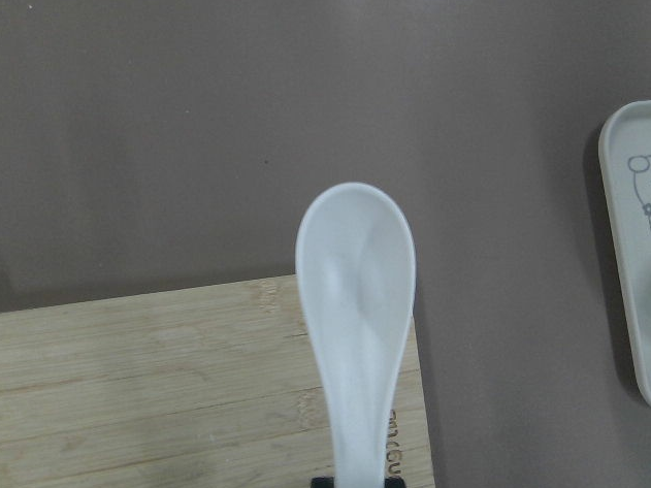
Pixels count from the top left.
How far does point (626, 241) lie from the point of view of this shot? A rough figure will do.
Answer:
Around 34 centimetres.
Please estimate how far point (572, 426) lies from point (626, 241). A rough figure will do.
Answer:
Just about 13 centimetres.
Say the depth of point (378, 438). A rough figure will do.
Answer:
That's 15 centimetres.
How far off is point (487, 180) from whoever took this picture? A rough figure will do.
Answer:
Approximately 32 centimetres.
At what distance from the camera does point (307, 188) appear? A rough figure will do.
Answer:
Around 29 centimetres.
